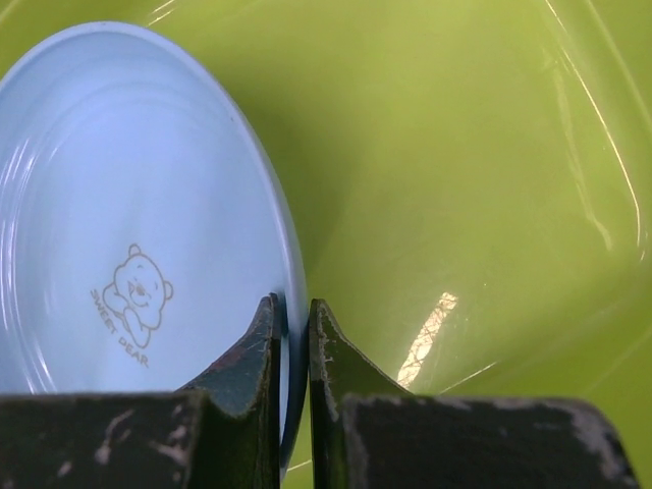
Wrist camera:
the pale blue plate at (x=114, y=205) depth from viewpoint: 0.187 m
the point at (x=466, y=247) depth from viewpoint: 0.211 m
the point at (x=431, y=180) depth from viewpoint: 0.210 m
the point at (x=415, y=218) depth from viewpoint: 0.211 m
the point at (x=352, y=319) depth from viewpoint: 0.214 m
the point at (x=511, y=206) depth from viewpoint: 0.209 m
